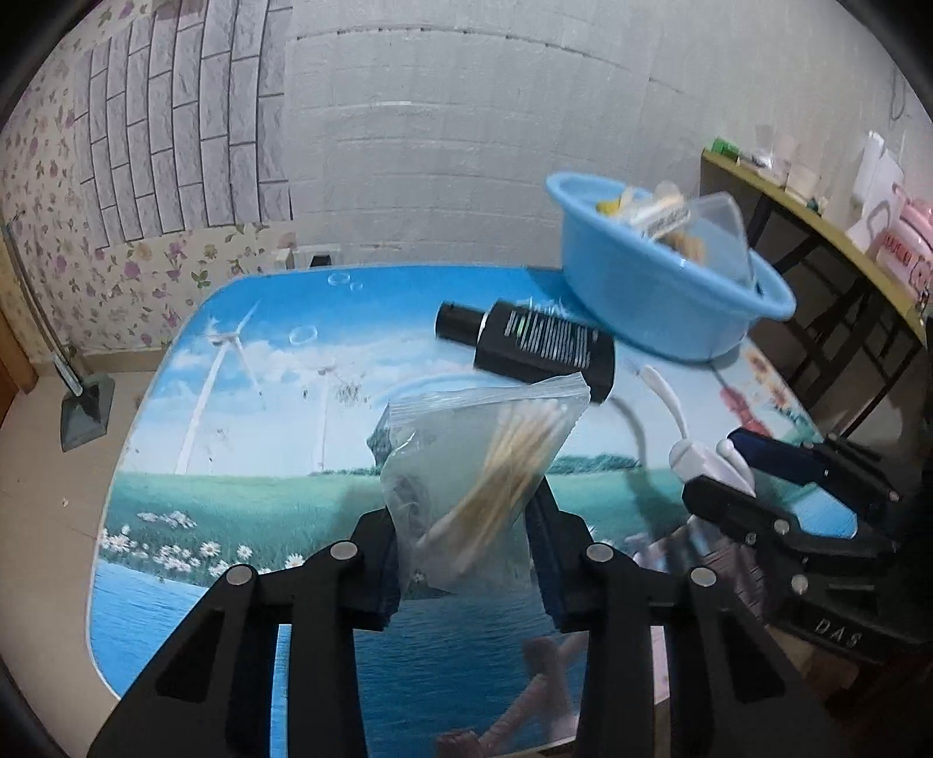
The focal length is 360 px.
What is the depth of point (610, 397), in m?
0.23
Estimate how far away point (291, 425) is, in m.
0.18
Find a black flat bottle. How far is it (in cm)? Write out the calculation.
Position in the image: (537, 344)
Endpoints: (436, 319), (614, 369)
Size in pixels = sqrt((614 - 436)^2 + (369 - 319)^2) = 185 px
Real size ≈ 11.9 cm
Depth = focal length * real size / size in pixels = 360 * 11.9 / 185 = 23.2 cm
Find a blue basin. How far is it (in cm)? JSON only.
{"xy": [642, 304], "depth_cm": 23.3}
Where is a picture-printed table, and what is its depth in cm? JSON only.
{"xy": [234, 409], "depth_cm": 18.3}
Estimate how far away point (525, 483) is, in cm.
10.5
